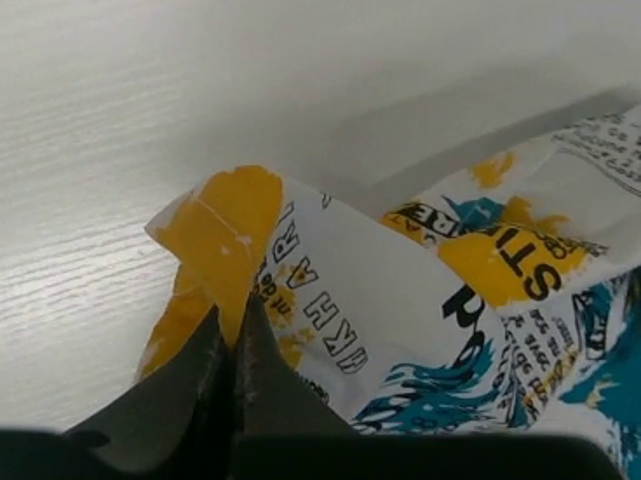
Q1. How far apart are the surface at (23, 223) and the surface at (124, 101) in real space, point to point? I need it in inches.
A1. about 2.4 in

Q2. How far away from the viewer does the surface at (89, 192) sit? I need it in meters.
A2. about 0.258 m

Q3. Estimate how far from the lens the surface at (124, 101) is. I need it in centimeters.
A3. about 25.5 cm

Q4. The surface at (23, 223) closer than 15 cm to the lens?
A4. no

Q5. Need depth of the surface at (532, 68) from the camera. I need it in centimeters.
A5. about 27.2 cm

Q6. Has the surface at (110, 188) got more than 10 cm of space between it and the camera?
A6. yes

